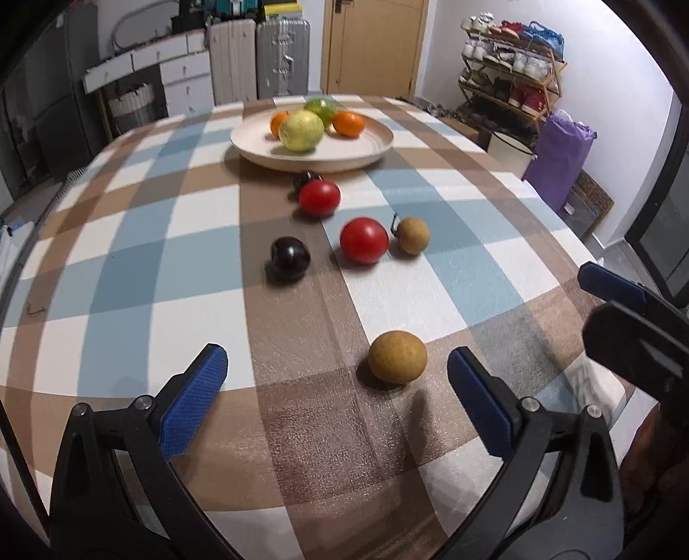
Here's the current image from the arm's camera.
Camera distance of the plate? Tell me briefly.
=> Maybe 13.9 inches.
Is the brown fruit at <398, 356> or is the red tomato at <364, 241> the farther one from the camera? Answer in a sentence.
=> The farther one is the red tomato.
Determine the physical width of the red tomato at <364, 241>. Answer in a sentence.
=> My estimate is 1.4 inches.
How far is the red tomato at <364, 241> located from the plate at <262, 142>? Tell me briefly.
=> About 10.5 inches apart.
